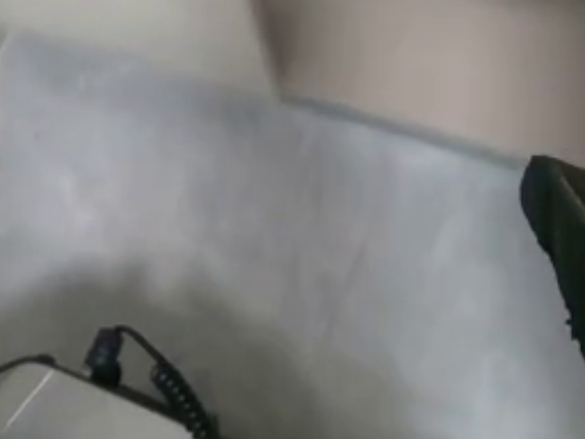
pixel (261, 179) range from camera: 89.1 centimetres
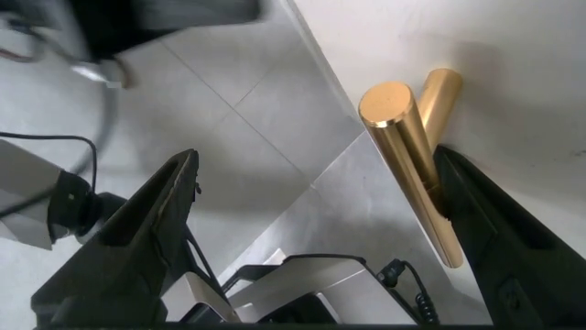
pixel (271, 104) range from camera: 66.4 centimetres
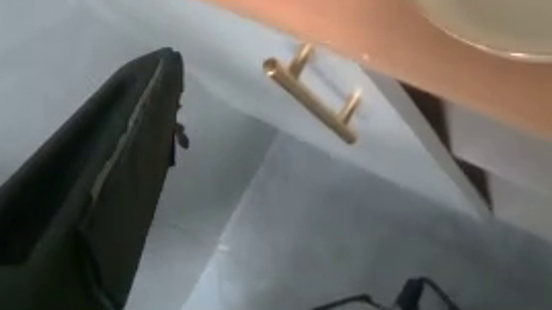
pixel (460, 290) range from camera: 96.9 centimetres
